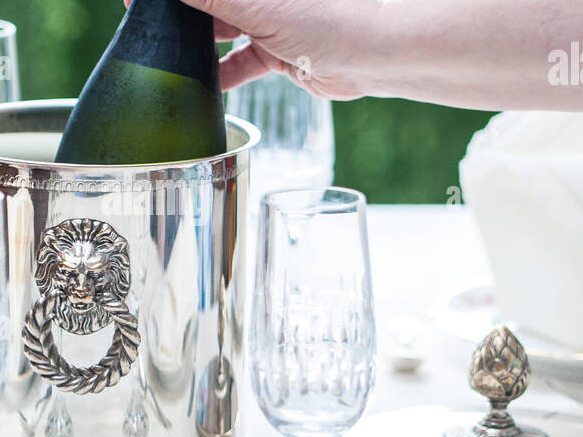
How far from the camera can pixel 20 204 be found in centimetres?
99

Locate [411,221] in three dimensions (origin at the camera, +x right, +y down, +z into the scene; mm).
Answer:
(156, 4, 1934)

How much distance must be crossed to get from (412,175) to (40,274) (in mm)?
2740

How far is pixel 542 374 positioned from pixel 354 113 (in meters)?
2.33

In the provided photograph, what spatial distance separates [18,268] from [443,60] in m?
0.41

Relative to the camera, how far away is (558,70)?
1186mm

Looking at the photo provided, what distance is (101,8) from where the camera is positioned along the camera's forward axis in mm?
3496

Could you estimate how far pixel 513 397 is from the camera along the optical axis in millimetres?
1162

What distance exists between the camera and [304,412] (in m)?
0.89

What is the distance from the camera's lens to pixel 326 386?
0.89 metres

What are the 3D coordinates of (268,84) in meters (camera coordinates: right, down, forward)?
(-0.02, -0.13, 1.44)

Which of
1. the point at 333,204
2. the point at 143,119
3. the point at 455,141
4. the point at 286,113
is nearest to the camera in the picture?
the point at 333,204

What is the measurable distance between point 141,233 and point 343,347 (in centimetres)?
18

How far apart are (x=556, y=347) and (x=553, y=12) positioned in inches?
13.8

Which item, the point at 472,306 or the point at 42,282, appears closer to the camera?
the point at 42,282

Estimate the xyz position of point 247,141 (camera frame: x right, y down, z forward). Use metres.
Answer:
(-0.03, -0.06, 1.13)

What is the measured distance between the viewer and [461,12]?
119 centimetres

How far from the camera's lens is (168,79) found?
1189mm

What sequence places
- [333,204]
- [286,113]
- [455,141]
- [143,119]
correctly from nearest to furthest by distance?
[333,204] < [143,119] < [286,113] < [455,141]

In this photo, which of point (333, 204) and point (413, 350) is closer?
point (333, 204)

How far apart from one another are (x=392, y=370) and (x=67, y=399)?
434 mm

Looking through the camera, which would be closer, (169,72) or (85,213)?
(85,213)

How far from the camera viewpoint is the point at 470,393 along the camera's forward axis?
1301 mm
